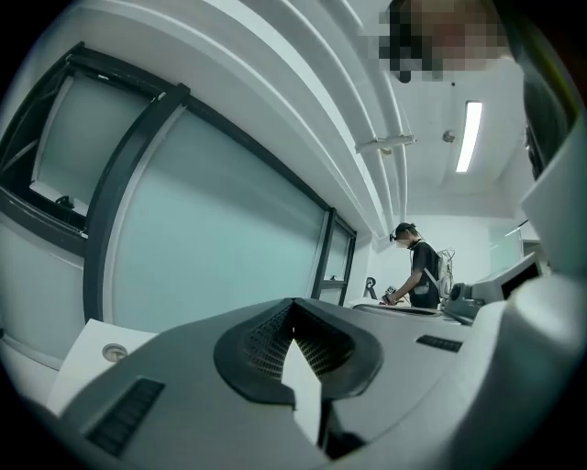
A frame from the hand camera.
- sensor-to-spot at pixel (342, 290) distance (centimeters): 202.1
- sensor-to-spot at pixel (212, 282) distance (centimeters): 60.5
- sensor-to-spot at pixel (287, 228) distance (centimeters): 100.2
